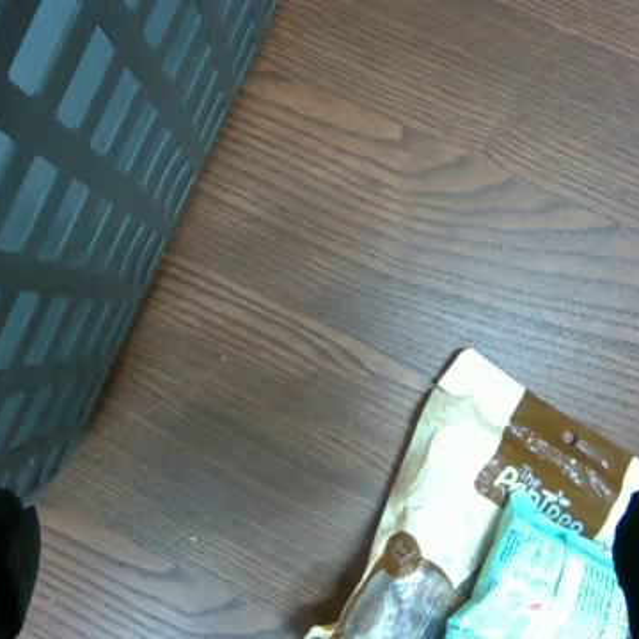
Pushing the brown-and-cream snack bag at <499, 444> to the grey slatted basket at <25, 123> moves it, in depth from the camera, closer
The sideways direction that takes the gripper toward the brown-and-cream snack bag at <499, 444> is right.
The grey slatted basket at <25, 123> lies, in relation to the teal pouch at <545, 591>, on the left side of it in the image.
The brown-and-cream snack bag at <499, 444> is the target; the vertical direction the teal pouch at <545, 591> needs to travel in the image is up.
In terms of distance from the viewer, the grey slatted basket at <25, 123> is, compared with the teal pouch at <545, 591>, closer.
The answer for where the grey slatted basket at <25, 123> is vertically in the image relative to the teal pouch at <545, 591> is up.
